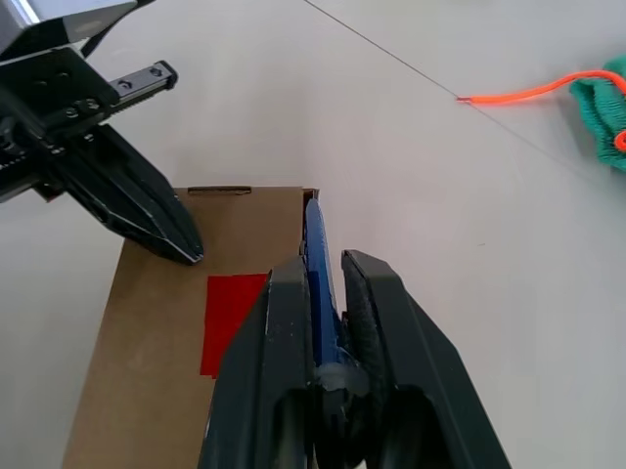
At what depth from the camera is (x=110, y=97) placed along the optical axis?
6.07 inches

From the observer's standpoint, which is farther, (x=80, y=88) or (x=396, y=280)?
(x=80, y=88)

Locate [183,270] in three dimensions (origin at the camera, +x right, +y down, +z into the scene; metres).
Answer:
(-0.054, 0.016, 0.166)

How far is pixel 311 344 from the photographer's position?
0.064m

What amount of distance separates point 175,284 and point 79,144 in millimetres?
68

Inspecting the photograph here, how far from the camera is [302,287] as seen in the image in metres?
0.074

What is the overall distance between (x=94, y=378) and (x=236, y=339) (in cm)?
11.2

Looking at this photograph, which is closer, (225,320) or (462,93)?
(225,320)

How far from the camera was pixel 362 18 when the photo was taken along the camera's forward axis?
36.5 cm

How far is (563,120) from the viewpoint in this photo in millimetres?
295

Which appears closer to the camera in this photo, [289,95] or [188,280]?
[188,280]

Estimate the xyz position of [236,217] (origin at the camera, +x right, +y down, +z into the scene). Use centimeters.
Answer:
(-3.3, -0.8, 17.7)

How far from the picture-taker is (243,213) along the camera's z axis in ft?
0.583

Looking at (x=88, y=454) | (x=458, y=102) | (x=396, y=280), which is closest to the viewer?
(x=396, y=280)

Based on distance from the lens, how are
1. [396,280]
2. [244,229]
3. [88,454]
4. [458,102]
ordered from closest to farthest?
[396,280], [88,454], [244,229], [458,102]

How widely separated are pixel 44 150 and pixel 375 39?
0.298m

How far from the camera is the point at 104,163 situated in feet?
0.508

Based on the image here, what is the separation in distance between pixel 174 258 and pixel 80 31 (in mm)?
90

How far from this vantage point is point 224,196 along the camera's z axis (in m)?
0.183

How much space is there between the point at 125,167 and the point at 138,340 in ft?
0.232

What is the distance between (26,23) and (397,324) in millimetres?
125

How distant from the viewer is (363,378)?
0.064m

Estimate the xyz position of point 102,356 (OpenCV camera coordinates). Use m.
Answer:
(-0.081, 0.048, 0.149)
